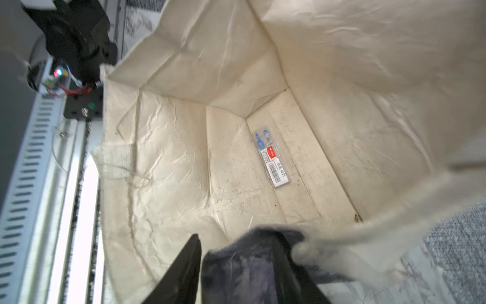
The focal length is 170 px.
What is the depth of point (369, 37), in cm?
11.9
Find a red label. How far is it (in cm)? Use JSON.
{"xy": [270, 151], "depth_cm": 34.8}
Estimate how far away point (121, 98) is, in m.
0.185
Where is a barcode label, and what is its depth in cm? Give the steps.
Pixel: (272, 168)
Opposite edges: (270, 163), (278, 182)
Size in the image = sqrt((278 - 270)^2 + (182 - 163)^2) = 21 px
Real size: about 3.9 cm
Depth = focal length * real size / size in the image = 170 * 3.9 / 21 = 31.6 cm
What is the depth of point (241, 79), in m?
0.268
